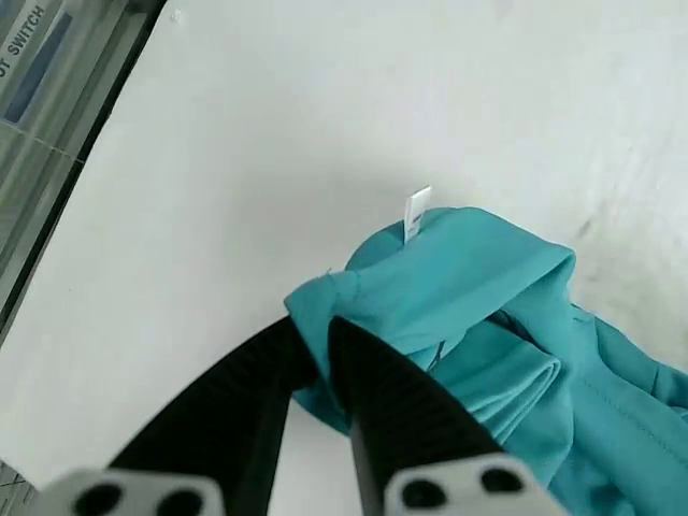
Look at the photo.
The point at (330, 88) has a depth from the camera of 33.5 cm.
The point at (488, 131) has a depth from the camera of 30.0 cm.
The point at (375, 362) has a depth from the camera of 11.4 cm.
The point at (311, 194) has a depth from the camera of 32.6 cm.
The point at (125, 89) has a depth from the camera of 38.4 cm.
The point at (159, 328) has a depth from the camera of 33.7 cm.
